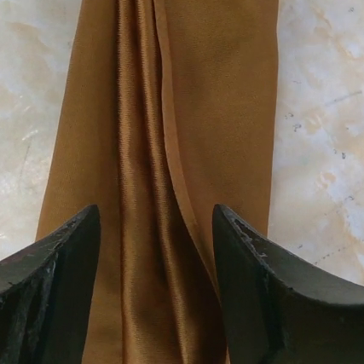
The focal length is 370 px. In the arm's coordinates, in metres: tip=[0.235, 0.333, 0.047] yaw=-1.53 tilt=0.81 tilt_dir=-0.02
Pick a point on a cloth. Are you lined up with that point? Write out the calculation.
Cloth: at (180, 83)
Spot straight below the gripper: (154, 208)
Gap right in the picture ≈ 0.011 m
Gap up in the picture ≈ 0.055 m
Picture right, in the arm's axes = (cos(yaw), sin(yaw)) = (cos(-1.53), sin(-1.53)) = (0.041, -0.999)
Picture up, in the arm's axes = (-sin(yaw), cos(yaw)) = (0.999, 0.041)
Move = gap right · picture right + gap up · picture up = 0.011 · (0.041, -0.999) + 0.055 · (0.999, 0.041) = (0.055, -0.009) m
New position = tip + move = (0.235, 0.333) + (0.055, -0.009) = (0.290, 0.324) m
Distance to move = √(0.055² + (-0.009)²) = 0.056 m
Lined up (within 0.02 m)? 0.056 ≥ 0.02, so no
